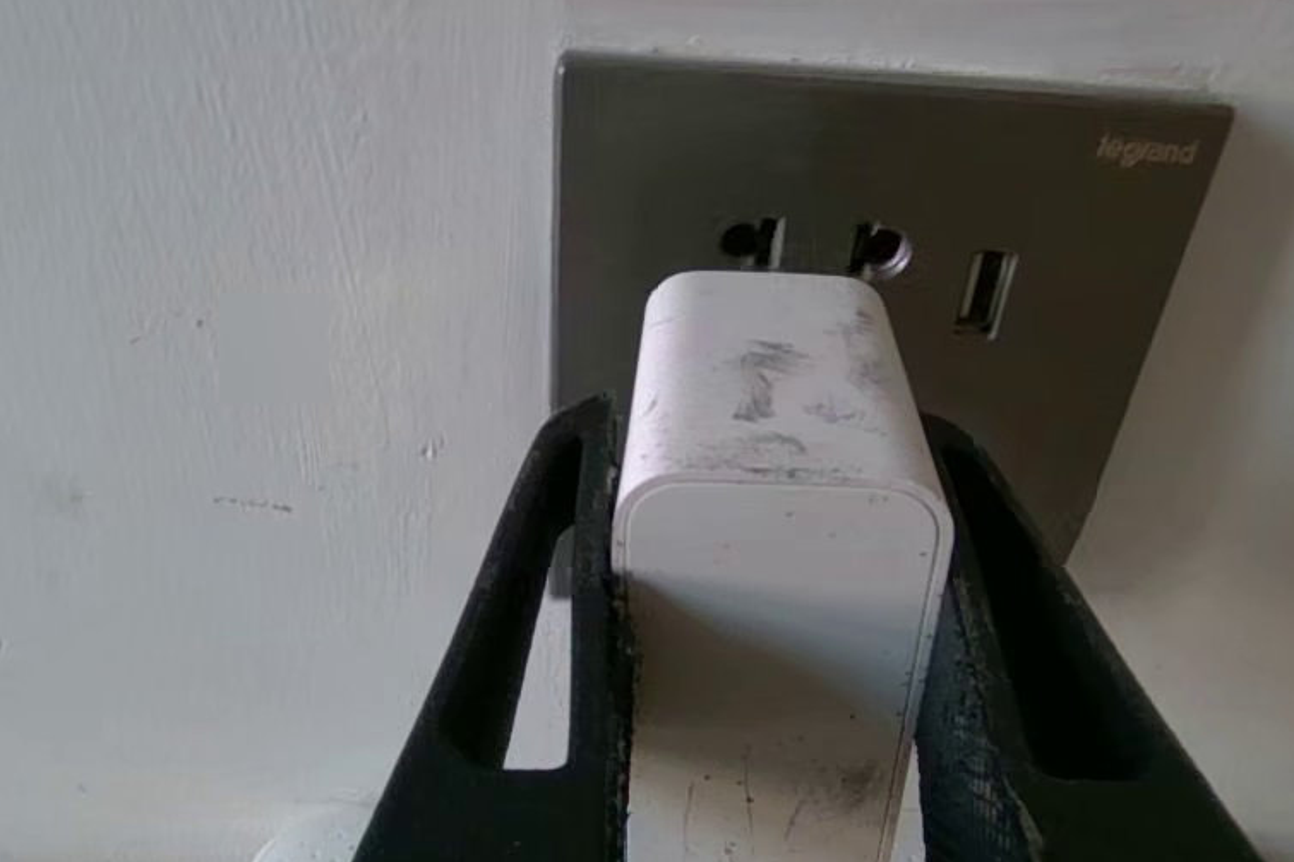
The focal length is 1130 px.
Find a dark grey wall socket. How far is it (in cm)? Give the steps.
Position in the image: (1070, 300)
Edge pixels: (555, 152), (1153, 333)
Apparent size = √((1153 − 555)² + (333 − 152)²) = 625 px
Actual size ≈ 8.9 cm
Depth = focal length × actual size ÷ apparent size = 1130 × 8.9 ÷ 625 = 16.1 cm
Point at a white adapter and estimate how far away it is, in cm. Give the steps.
Position in the image: (782, 576)
Edge pixels: (623, 588), (941, 602)
Apparent size = √((941 − 623)² + (602 − 588)²) = 318 px
Actual size ≈ 2.8 cm
Depth = focal length × actual size ÷ apparent size = 1130 × 2.8 ÷ 318 = 9.9 cm
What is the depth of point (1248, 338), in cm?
17.5
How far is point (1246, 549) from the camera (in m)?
0.20
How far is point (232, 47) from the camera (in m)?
0.15
